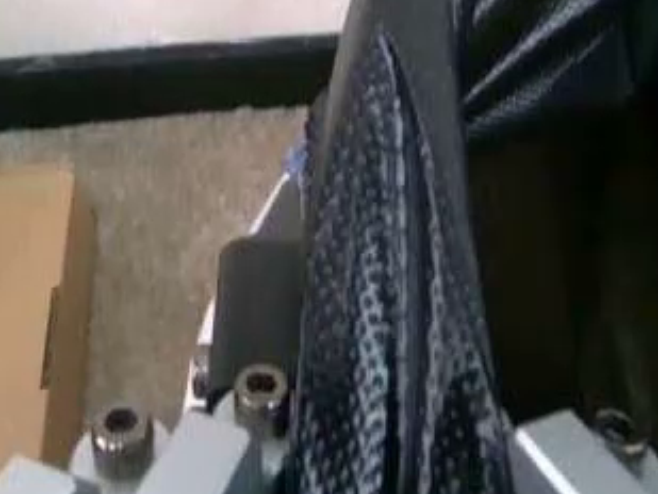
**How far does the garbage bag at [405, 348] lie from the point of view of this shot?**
roughly 0.091 metres

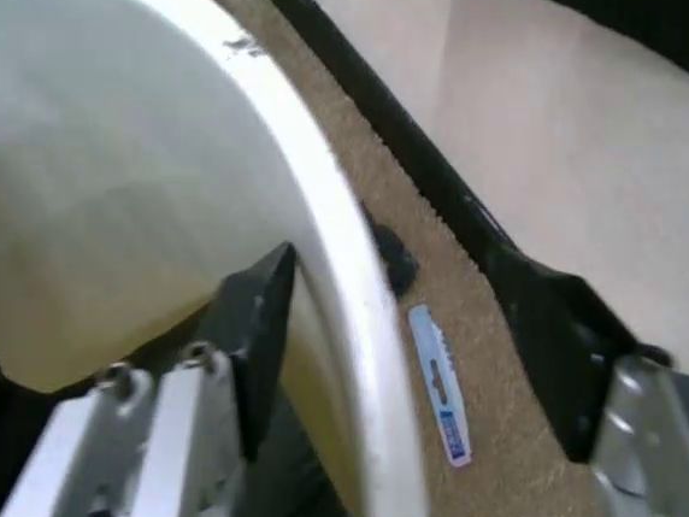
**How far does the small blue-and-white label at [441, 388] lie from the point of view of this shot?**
roughly 0.341 metres

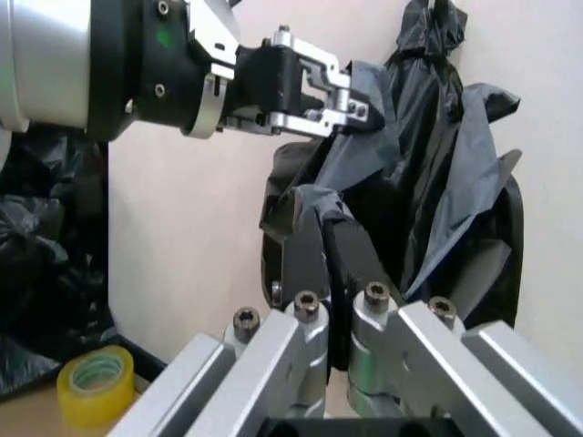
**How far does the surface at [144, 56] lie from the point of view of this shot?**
roughly 0.134 metres

